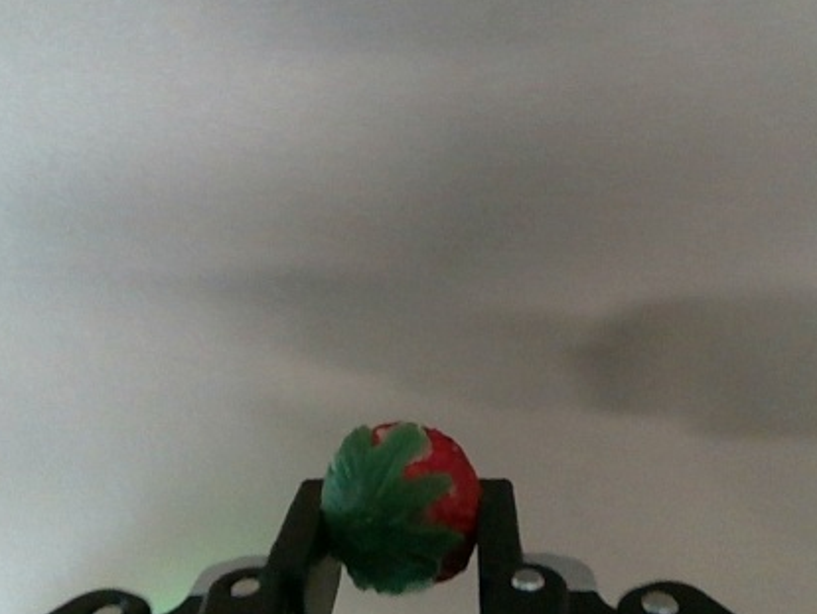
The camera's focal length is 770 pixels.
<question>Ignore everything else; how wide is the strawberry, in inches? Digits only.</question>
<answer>1.2</answer>
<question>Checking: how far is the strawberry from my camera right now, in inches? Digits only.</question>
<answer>5.3</answer>
